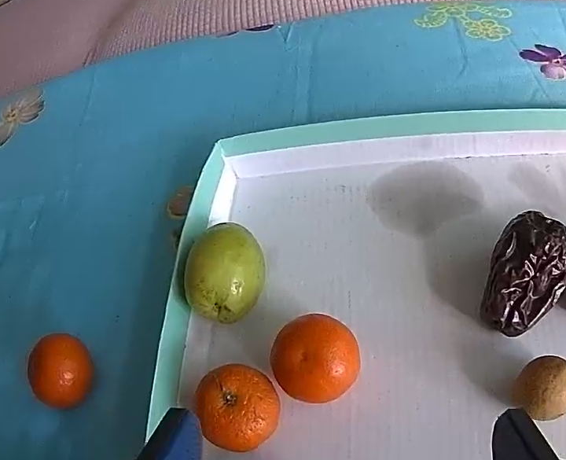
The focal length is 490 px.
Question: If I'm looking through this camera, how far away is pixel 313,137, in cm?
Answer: 26.0

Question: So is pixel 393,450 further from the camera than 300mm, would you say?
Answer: No

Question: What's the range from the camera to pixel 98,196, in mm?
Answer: 321

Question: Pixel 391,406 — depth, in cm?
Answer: 18.5

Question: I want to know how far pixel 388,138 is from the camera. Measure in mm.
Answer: 254

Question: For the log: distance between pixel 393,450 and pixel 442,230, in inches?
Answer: 4.3

